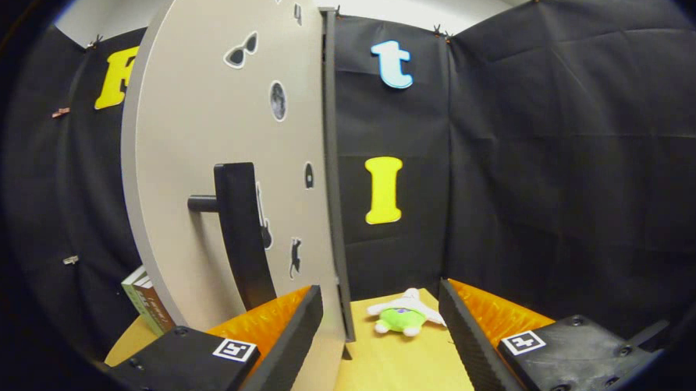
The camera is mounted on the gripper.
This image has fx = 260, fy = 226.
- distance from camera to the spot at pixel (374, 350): 21 inches
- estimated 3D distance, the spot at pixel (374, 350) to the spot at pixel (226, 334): 24 inches
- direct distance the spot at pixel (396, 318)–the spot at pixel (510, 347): 25 inches
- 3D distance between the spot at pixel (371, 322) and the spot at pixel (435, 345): 8 inches
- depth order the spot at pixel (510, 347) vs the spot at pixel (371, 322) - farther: the spot at pixel (371, 322)
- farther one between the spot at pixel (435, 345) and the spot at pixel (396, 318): the spot at pixel (396, 318)
